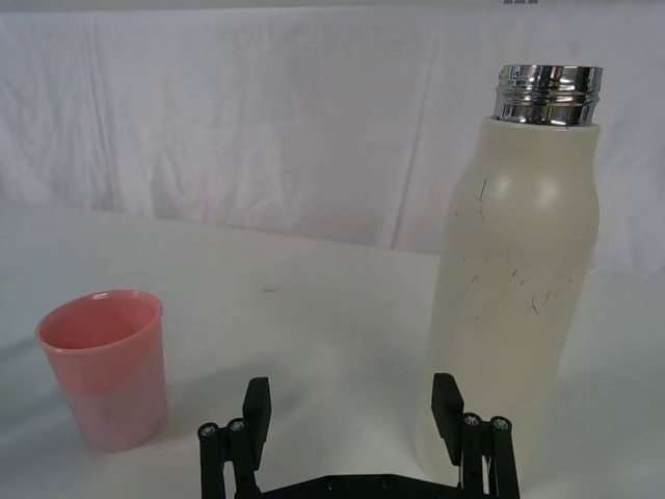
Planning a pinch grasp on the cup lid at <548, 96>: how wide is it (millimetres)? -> The cup lid at <548, 96>: about 22 mm.
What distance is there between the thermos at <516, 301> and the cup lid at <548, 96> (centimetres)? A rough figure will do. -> Roughly 9 cm in a straight line.
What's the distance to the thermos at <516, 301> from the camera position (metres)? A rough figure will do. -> The depth is 0.18 m.
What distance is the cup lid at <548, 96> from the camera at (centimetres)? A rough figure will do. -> Close to 16 cm.
